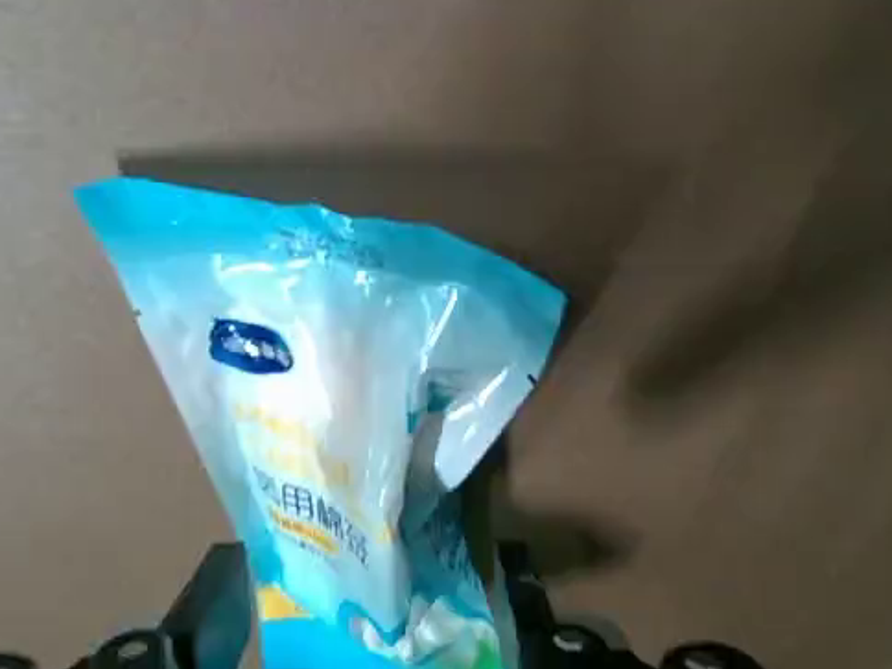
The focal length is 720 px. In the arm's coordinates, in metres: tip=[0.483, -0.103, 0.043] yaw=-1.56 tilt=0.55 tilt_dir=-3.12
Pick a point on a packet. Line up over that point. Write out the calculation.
Packet: at (347, 428)
Going straight down, the gripper lands at: (377, 524)
Error right in the picture ≈ -0.007 m
Error up in the picture ≈ 0.019 m
Picture right, in the arm's axes = (cos(yaw), sin(yaw)) = (cos(-1.56), sin(-1.56)) = (0.011, -1.000)
Picture up, in the arm's axes = (-sin(yaw), cos(yaw)) = (1.000, 0.011)
Move = error right × picture right + error up × picture up = -0.007 × (0.011, -1.000) + 0.019 × (1.000, 0.011) = (0.019, 0.007) m
Goal = tip + move = (0.483, -0.103) + (0.019, 0.007) = (0.502, -0.096) m
Length of the move = √(0.019² + 0.007²) = 0.02025 m
Lined up before moving (within 0.02 m)? 0.02025 ≥ 0.02, so no
